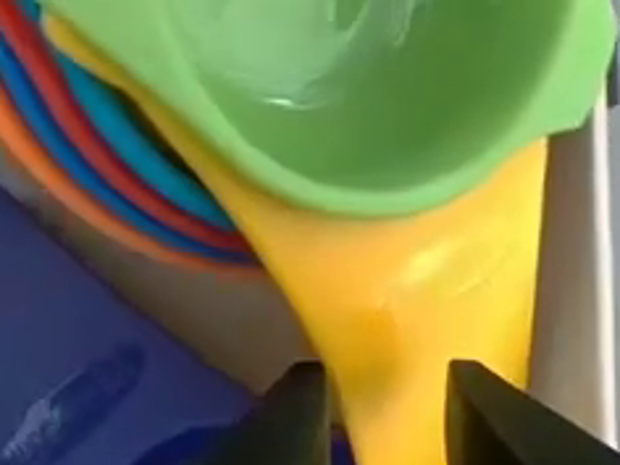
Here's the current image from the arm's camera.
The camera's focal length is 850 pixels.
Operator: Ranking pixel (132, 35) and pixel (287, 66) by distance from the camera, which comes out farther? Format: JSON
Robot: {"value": "pixel (287, 66)"}
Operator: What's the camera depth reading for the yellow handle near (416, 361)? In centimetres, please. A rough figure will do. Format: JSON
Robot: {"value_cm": 11}
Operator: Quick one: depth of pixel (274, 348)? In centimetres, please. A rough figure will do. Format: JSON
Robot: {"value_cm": 17}
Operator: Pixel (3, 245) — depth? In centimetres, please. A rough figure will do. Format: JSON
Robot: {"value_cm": 15}
